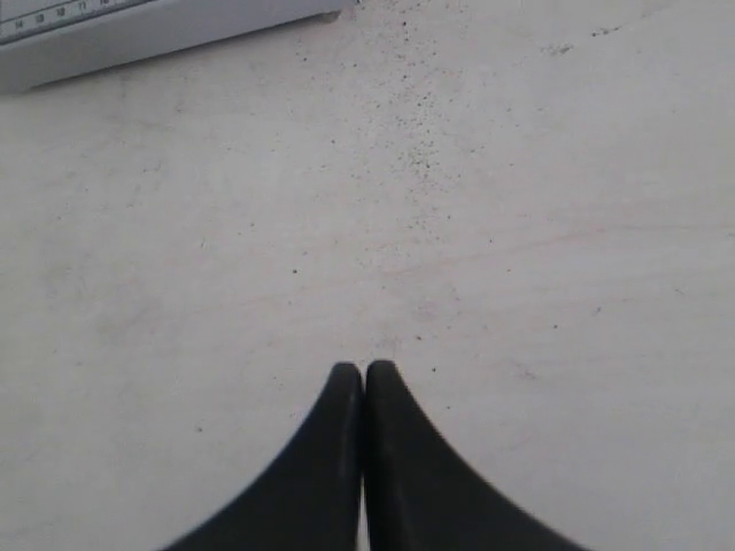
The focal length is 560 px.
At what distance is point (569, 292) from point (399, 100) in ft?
0.316

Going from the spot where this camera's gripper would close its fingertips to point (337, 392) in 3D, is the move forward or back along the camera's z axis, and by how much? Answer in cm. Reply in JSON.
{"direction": "back", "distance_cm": 2.0}

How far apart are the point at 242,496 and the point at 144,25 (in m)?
0.206

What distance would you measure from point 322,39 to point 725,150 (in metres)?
0.154

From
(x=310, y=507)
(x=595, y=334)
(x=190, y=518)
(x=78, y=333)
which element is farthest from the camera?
(x=78, y=333)

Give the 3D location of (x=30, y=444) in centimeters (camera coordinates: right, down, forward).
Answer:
(-14.3, 8.3, 24.5)

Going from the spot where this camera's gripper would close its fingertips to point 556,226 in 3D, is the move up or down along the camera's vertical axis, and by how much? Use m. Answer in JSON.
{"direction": "up", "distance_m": 0.041}

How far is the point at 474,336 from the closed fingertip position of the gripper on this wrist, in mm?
91

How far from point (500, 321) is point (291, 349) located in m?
0.080

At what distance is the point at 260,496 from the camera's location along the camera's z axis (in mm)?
70

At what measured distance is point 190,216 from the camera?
23.9cm

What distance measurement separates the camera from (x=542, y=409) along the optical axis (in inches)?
7.58

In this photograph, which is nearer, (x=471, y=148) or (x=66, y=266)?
(x=471, y=148)

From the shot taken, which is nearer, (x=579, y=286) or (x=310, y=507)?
(x=310, y=507)

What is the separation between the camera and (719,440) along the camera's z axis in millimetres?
178

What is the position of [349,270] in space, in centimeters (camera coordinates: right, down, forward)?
(-0.6, 0.7, 21.8)

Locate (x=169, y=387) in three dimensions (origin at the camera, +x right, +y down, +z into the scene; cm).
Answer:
(-8.0, 5.5, 23.1)

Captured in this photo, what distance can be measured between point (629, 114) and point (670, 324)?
0.239 feet

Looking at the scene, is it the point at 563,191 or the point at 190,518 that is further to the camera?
the point at 190,518

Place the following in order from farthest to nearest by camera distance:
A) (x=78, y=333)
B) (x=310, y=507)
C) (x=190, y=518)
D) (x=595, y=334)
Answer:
(x=78, y=333) > (x=190, y=518) > (x=595, y=334) > (x=310, y=507)

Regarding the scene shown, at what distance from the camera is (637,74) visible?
0.199 m

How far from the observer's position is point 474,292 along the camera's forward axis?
204 millimetres

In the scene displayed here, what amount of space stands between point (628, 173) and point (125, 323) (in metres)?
0.205

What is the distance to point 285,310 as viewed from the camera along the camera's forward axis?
0.730ft

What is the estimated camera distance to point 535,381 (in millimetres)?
194

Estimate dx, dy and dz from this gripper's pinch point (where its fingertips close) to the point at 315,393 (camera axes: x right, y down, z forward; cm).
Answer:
(-1.9, 2.2, 9.5)

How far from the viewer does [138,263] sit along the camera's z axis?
0.243 m
